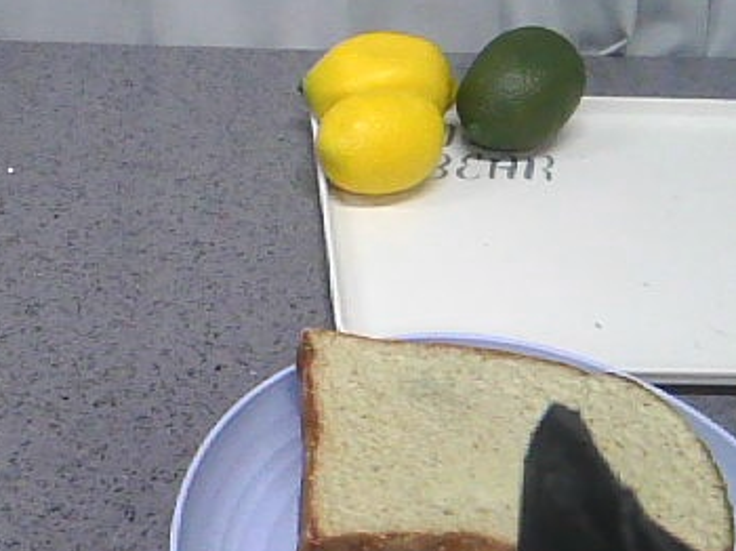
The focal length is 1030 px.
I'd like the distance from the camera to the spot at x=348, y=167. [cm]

55.7 cm.

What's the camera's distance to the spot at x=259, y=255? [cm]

52.9 cm.

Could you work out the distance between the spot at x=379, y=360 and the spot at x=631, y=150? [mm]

328 mm.

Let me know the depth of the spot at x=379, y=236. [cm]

55.1 cm.

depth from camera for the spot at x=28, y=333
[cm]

46.2 cm.

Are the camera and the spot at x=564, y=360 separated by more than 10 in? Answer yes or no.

Yes.

